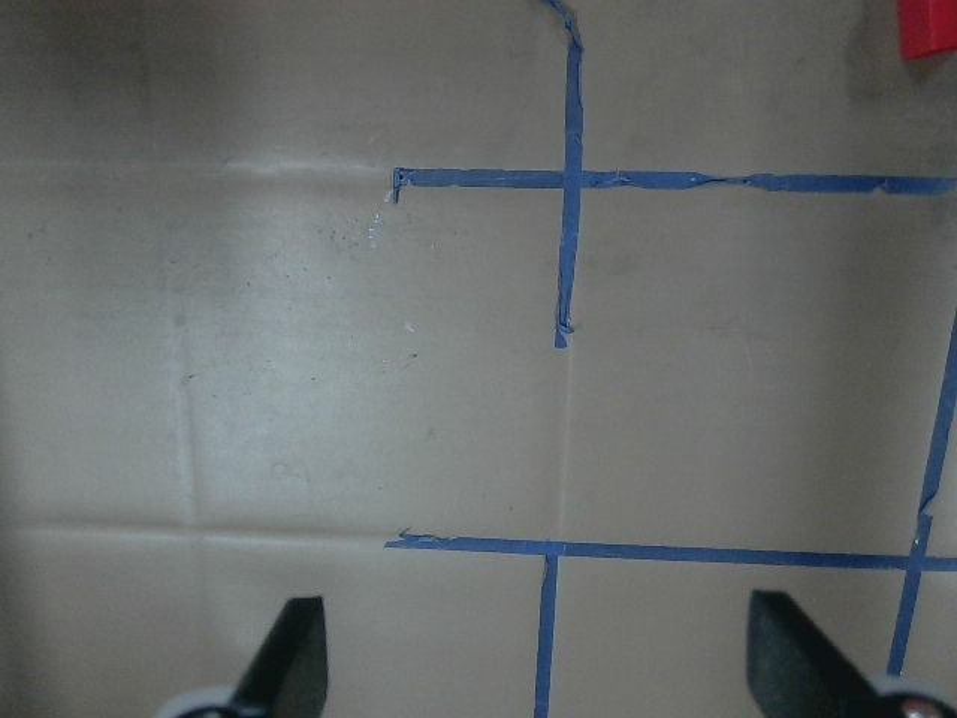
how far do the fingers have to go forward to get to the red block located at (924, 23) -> 222mm along the approach axis.
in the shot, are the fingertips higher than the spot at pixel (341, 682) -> Yes.
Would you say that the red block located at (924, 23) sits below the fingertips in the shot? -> No.
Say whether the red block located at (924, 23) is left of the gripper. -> no
